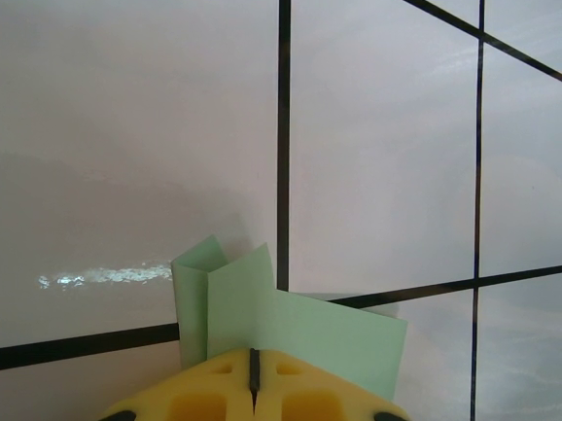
camera to the pale mint-green paper plane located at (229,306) distance pls -> About 0.093 meters.
distance gripper fingertips→the green paper located at (191,267)? -> About 0.030 meters.
Shift needed to aim at the pale mint-green paper plane, excluding any forward motion? -> Left 0.006 meters, up 0.014 meters.
